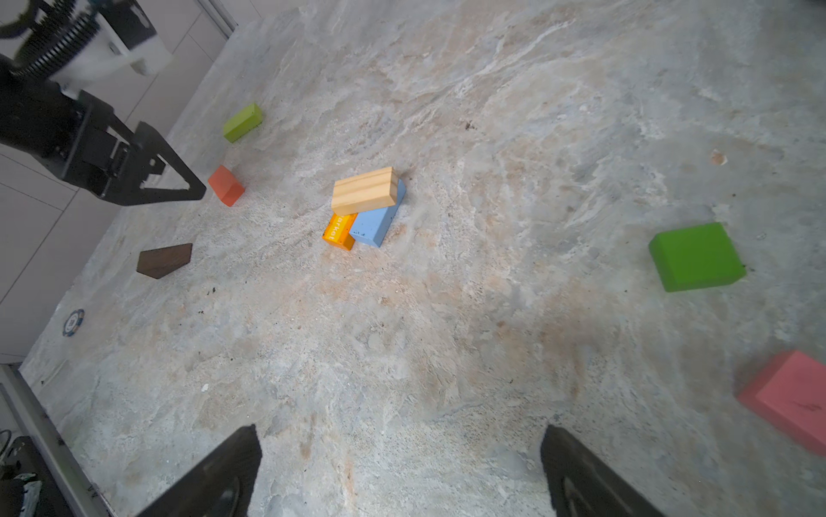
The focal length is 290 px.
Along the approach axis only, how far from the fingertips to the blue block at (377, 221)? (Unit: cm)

19.0

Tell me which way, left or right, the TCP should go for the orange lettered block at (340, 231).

left

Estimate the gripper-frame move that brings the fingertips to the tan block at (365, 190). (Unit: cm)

2.6 to the left / 3.7 up / 20.0 forward

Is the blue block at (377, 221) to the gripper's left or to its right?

left

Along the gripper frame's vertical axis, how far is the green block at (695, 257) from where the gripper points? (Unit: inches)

1.0 up

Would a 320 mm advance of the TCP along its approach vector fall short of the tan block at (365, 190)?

no

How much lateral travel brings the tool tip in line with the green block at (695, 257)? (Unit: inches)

6.6 to the right

